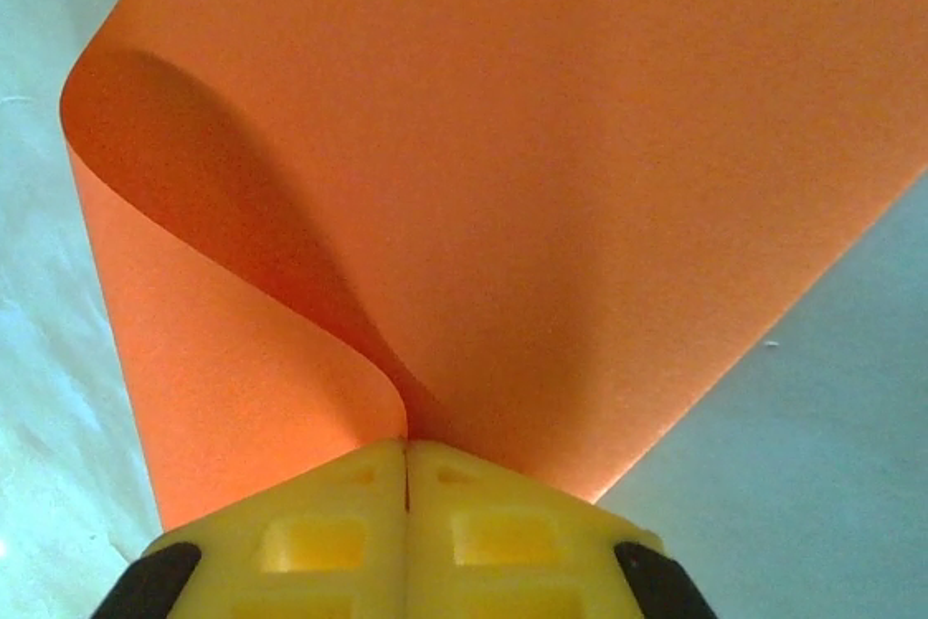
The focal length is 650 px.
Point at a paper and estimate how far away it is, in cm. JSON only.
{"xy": [532, 124], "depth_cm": 7.4}
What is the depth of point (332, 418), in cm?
9.7
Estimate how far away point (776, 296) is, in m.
0.067
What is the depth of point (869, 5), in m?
0.058
